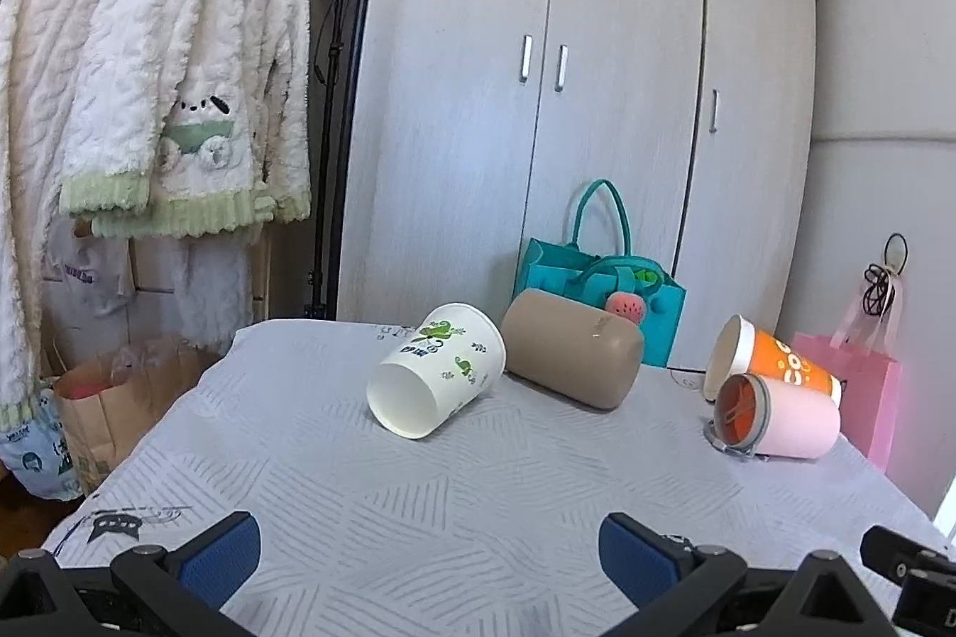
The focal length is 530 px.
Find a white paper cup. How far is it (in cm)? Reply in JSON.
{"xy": [437, 379], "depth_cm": 30.7}
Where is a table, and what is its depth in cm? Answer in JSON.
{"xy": [347, 523], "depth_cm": 24.1}
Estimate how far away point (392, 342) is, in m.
0.47
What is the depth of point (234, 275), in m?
0.96
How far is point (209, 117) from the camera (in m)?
0.58
